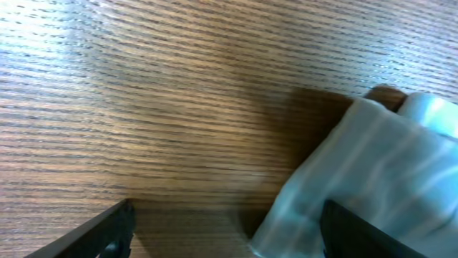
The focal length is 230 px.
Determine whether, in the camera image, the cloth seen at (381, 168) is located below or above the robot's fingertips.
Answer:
above
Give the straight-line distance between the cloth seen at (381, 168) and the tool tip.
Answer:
6.2 cm
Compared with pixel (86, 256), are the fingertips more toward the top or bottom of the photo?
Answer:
top
